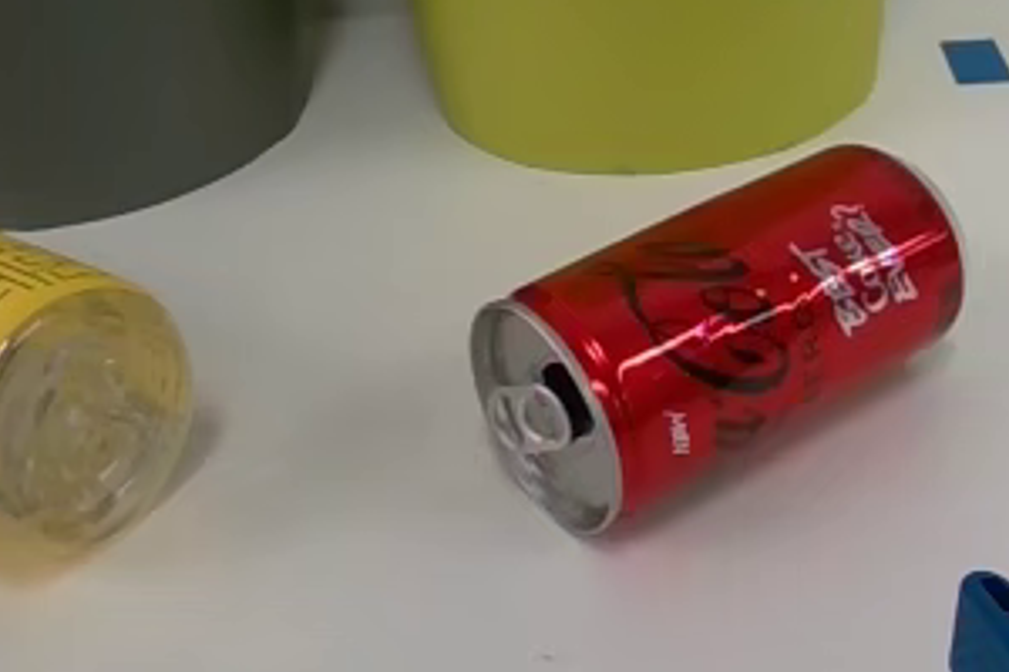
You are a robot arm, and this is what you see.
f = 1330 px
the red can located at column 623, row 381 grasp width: 50 millimeters
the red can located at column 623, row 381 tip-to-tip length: 112 millimeters
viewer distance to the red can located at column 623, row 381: 255 millimeters
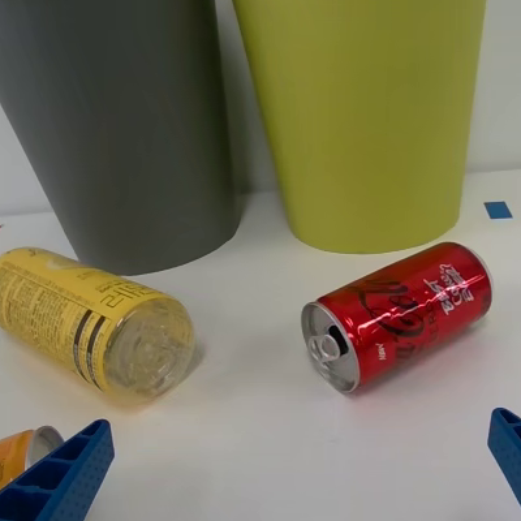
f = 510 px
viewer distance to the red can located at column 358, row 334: 254 millimeters
